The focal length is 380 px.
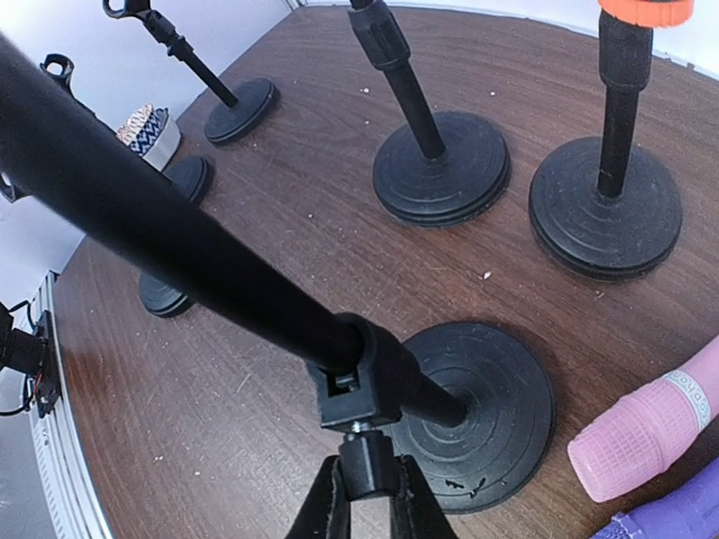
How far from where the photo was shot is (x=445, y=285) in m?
0.246

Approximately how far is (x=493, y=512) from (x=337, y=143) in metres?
0.328

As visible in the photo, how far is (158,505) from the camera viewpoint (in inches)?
9.97

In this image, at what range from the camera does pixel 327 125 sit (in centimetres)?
37.6

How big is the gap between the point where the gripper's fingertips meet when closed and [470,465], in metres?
0.109

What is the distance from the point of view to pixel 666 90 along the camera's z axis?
0.767 feet

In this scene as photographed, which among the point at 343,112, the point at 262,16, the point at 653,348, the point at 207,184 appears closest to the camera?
the point at 653,348

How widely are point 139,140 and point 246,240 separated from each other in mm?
283

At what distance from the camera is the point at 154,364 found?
1.071ft

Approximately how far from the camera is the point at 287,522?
211mm

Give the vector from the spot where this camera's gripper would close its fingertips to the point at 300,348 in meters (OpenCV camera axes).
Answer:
(-0.015, -0.037, -0.014)

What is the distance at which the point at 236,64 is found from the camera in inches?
22.61

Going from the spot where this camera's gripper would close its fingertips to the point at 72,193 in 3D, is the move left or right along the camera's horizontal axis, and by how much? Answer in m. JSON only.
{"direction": "left", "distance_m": 0.037}

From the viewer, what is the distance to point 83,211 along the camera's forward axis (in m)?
0.038

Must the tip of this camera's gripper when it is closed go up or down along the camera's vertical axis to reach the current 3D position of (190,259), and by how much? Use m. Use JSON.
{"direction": "up", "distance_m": 0.055}

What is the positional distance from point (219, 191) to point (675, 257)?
0.428 metres

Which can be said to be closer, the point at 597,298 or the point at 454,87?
the point at 597,298

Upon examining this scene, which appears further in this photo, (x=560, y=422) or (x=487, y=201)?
(x=487, y=201)

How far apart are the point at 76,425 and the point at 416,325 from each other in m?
0.427

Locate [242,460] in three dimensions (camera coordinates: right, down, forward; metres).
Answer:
(-0.090, 0.143, 0.246)

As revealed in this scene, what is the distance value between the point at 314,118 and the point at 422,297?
0.817 feet

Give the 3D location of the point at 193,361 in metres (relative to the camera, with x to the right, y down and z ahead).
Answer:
(-0.151, 0.084, 0.307)

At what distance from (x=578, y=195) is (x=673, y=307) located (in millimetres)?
93

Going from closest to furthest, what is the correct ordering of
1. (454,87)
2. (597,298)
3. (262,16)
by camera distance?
1. (597,298)
2. (454,87)
3. (262,16)

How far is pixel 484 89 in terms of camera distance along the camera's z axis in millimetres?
312

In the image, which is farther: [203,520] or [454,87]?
[454,87]

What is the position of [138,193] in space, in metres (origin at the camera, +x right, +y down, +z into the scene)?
(-0.029, -0.009, 0.043)
